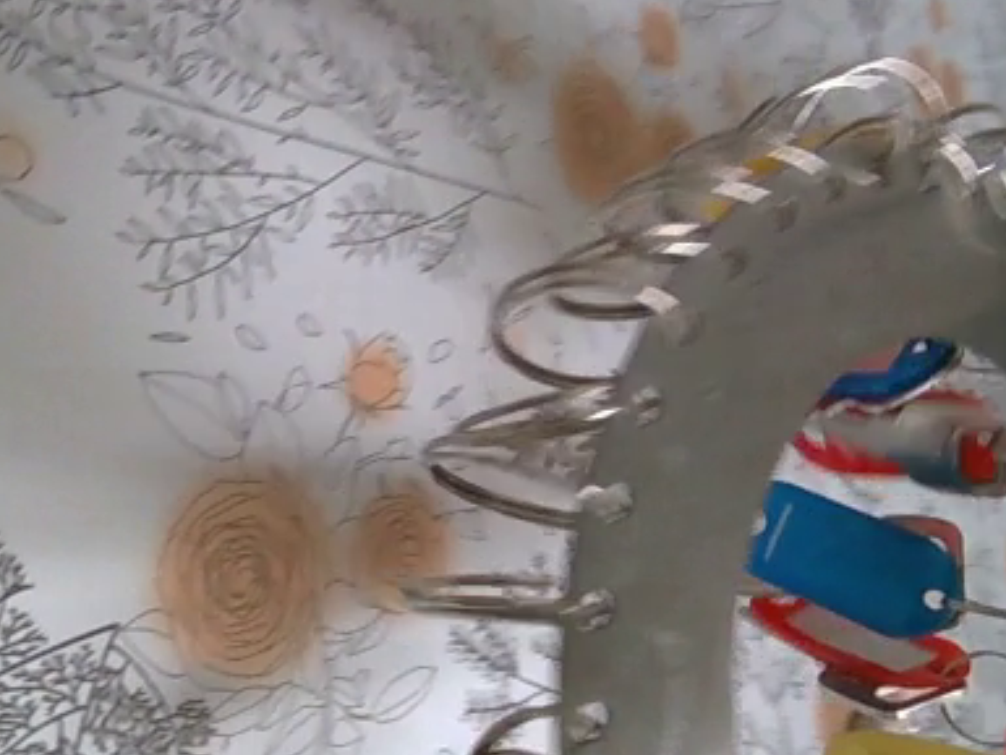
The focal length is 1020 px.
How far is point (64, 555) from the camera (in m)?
0.175
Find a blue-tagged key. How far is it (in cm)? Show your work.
Pixel: (876, 573)
Endpoints: (837, 613), (878, 517)
Apparent size = √((878 − 837)² + (613 − 517)²) = 104 px
Actual size ≈ 1.7 cm
Distance from the camera = focal length × actual size / apparent size = 1020 × 1.7 / 104 = 16.7 cm
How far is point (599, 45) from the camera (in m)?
0.302
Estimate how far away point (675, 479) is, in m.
0.116
